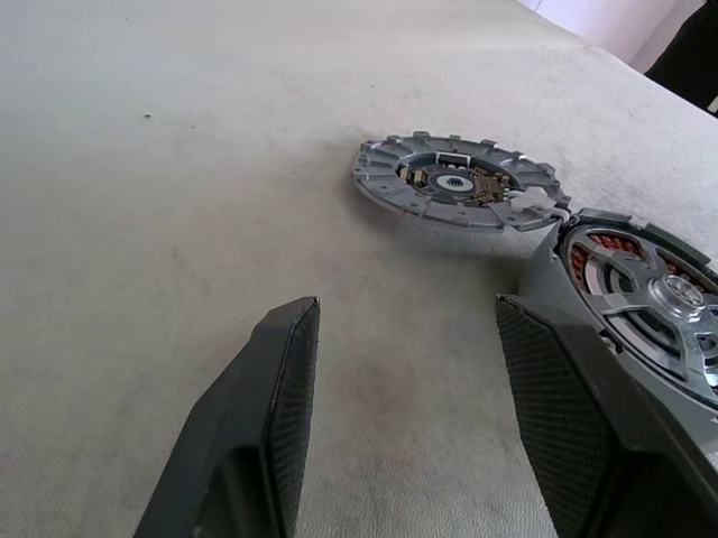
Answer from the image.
**Question:** So how far away from us is the lid at pixel <453, 182> in this picture? No need to be exact. Tell me briefly.
**Answer:** Maybe 7 in.

**Question:** In terms of distance to the camera, which is greater: the surface at <414, 66> or the surface at <629, 185>? Tell me briefly.
**Answer:** The surface at <414, 66> lies farther out.

**Question:** Measure how much further back the surface at <507, 138> is relative to the surface at <615, 414>. No need to be exact. Tell me briefly.
**Answer:** 8 in, approximately.

